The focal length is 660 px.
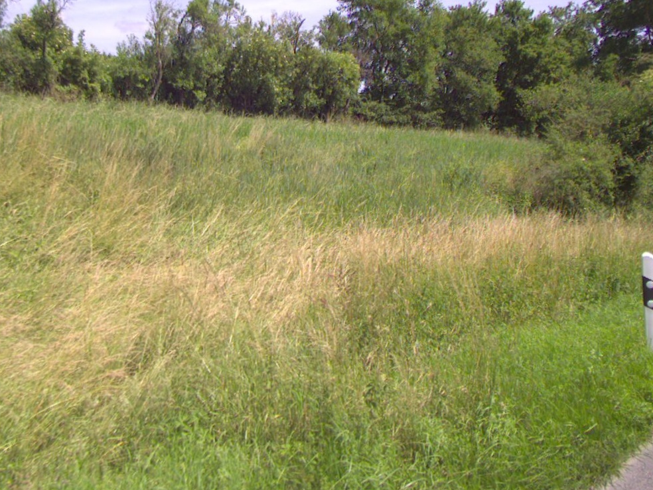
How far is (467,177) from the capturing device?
16769 millimetres

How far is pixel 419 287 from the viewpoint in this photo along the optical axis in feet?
23.6

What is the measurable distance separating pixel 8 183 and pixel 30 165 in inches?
18.2

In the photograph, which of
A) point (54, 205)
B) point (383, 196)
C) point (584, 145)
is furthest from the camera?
point (584, 145)

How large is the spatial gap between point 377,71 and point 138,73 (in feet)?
58.9

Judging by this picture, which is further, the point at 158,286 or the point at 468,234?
the point at 468,234

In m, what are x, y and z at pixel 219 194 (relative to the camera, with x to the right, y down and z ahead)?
(-1.61, -0.72, 9.77)

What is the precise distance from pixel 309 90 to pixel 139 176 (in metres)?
28.6

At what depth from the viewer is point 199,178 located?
10.5 meters

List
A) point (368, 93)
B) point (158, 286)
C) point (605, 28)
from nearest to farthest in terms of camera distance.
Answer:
point (158, 286) < point (605, 28) < point (368, 93)

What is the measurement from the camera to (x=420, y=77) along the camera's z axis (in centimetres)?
4307

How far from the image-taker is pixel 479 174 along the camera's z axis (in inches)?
700

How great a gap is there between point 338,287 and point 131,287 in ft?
7.12

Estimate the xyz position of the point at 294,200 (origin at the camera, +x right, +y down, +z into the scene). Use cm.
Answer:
(-56, -73, 1119)

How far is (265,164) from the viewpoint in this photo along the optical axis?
38.9 feet

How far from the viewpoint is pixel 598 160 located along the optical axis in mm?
18605

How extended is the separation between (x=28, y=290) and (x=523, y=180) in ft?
52.4

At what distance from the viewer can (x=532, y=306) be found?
8818 millimetres

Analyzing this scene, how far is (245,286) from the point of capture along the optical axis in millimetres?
7122

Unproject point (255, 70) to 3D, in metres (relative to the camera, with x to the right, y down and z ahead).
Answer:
(-3.53, -8.44, 32.50)

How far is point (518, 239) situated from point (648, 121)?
37.9 feet

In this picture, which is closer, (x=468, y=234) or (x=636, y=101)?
(x=468, y=234)

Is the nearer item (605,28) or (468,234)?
(468,234)
